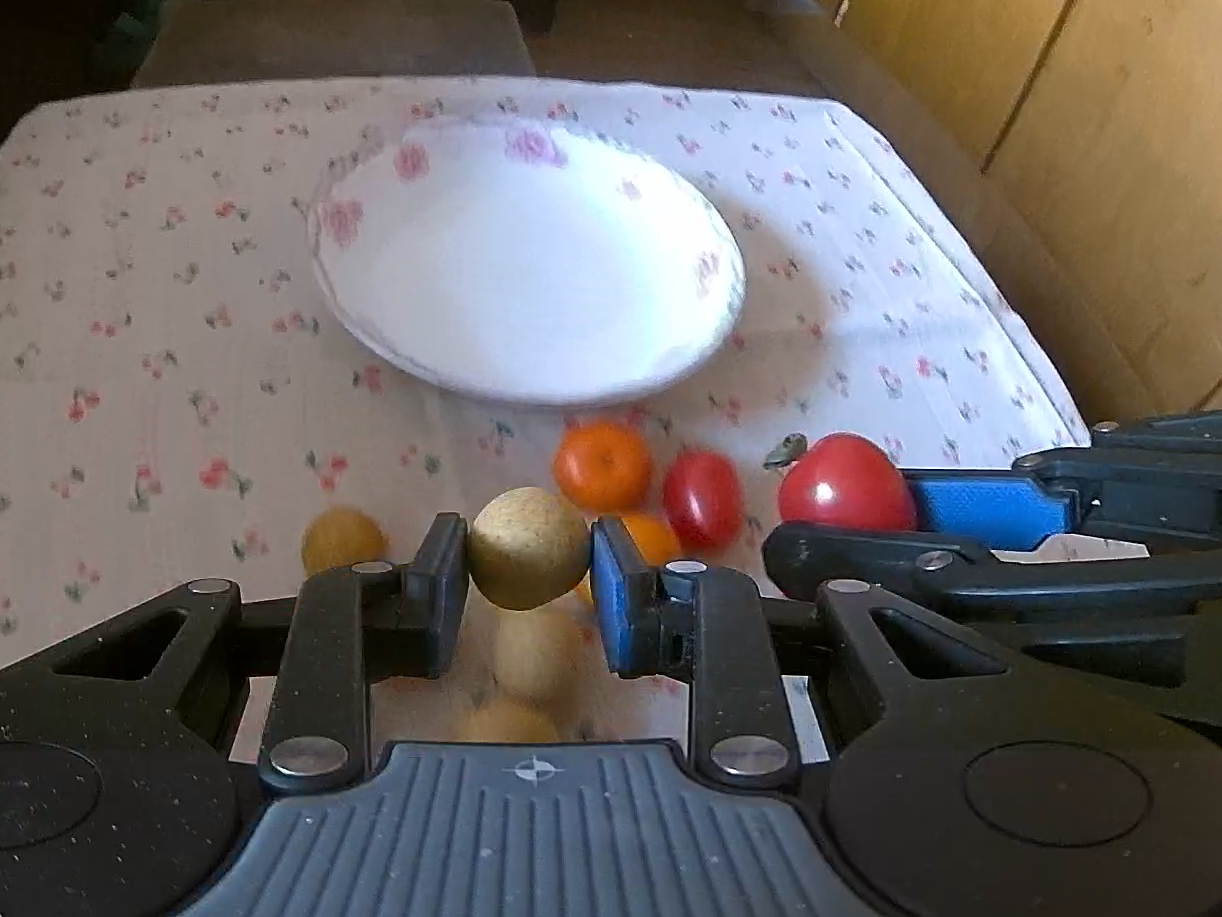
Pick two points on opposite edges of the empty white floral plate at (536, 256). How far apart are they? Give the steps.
Actual size ≈ 18.0 cm
Edge pixels: (310, 235), (745, 288)
Size in the image = √((745 − 310)² + (288 − 235)²) = 438 px
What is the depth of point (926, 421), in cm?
31.6
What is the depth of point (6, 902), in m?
0.035
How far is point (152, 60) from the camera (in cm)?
44.2
